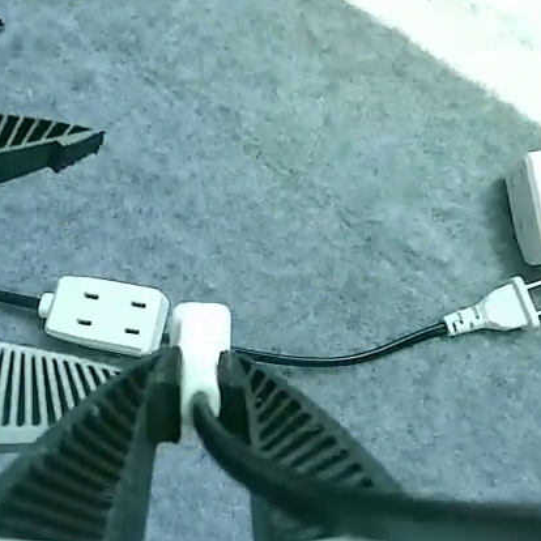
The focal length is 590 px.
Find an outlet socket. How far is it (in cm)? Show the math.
Location: (105, 315)
Edge pixels: (97, 348), (108, 281)
Size in the image = √((108 − 97)² + (348 − 281)²) = 68 px
Real size ≈ 2.9 cm
Distance from the camera = focal length × real size ÷ size in the image = 590 × 2.9 ÷ 68 = 25.2 cm
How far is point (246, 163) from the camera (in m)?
0.30
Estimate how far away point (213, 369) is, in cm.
12.4
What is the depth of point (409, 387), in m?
0.26
